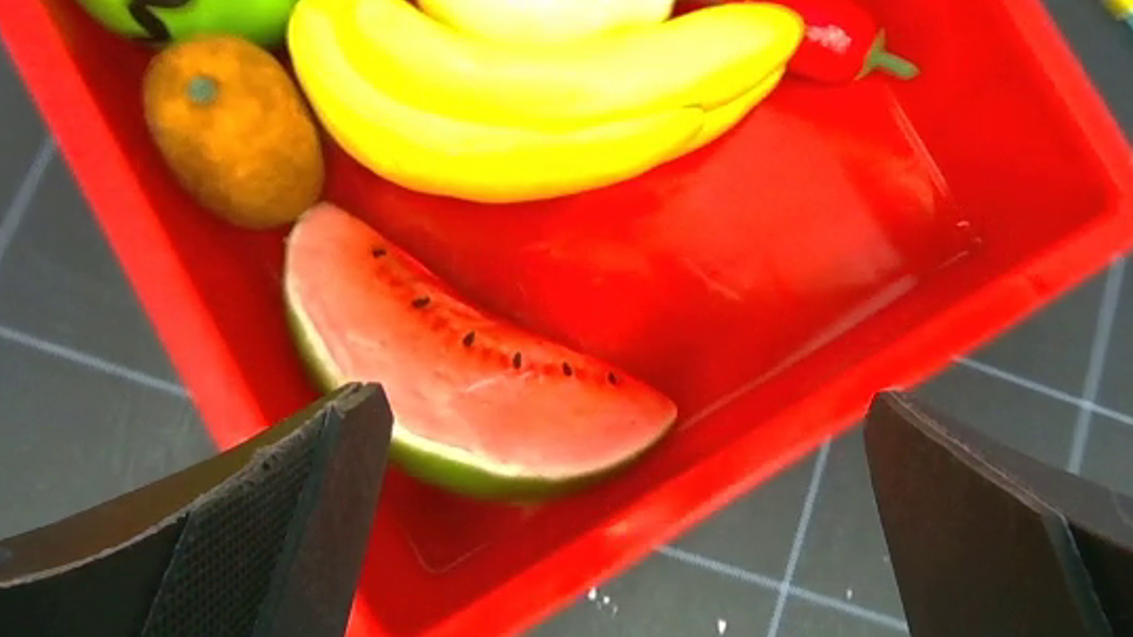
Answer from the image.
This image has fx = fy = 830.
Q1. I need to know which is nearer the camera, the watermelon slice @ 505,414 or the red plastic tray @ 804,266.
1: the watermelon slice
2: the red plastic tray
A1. 1: the watermelon slice

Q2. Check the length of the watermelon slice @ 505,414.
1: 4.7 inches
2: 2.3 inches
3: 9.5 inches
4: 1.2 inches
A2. 1: 4.7 inches

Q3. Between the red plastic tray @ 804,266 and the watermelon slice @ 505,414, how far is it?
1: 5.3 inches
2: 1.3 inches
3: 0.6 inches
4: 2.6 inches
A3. 1: 5.3 inches

